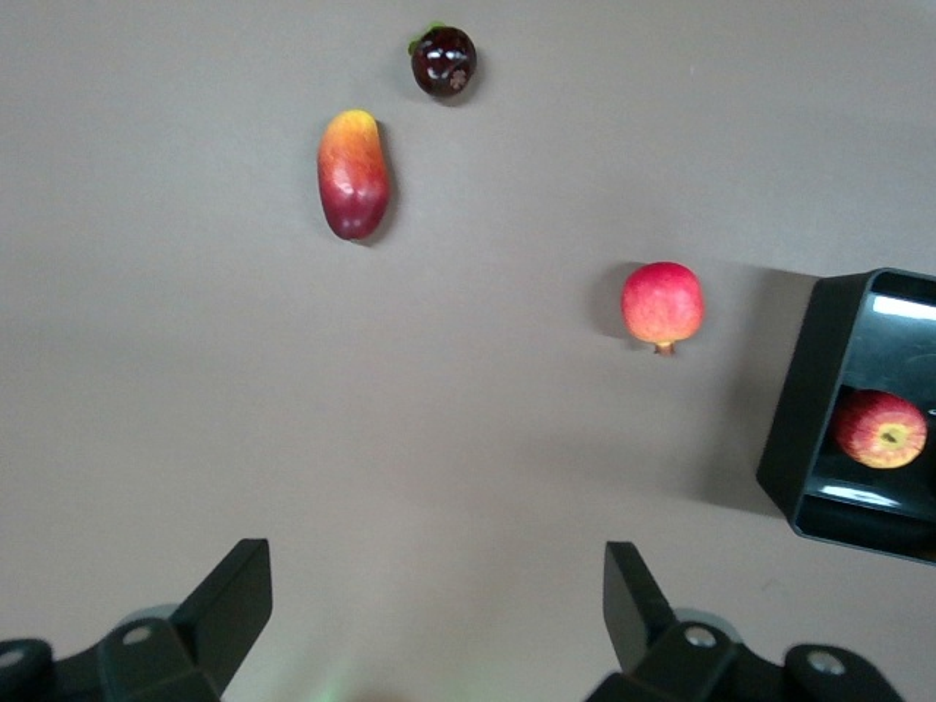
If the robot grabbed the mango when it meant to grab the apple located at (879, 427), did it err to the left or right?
left

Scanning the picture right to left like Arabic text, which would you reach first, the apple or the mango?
the apple

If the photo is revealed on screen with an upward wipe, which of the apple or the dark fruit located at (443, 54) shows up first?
the apple

